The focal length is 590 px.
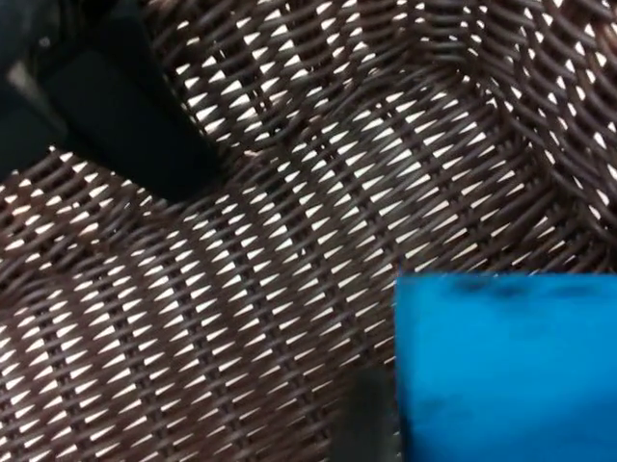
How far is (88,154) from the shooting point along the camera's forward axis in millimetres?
173

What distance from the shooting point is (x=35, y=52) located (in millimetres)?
143

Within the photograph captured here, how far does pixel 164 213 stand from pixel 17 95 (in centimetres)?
10.7

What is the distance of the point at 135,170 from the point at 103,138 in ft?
0.05

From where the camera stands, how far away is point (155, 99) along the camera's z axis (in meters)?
0.17

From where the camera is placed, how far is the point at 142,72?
0.16m

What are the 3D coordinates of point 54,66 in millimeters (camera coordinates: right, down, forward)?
(-63, -45, 148)

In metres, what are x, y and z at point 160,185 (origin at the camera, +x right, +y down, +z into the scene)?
(-0.048, -0.021, 0.192)

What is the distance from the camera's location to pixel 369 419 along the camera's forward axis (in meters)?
0.09

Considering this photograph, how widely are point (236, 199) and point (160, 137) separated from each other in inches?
2.23

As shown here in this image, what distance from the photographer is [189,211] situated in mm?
231

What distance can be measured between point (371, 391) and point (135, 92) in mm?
107

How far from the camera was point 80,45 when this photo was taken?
5.88 inches

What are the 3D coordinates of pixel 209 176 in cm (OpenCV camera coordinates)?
(-3.3, -2.4, 19.8)

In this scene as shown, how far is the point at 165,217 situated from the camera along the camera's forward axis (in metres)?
0.23

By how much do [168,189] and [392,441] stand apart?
5.20 inches

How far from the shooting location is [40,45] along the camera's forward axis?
0.14 m
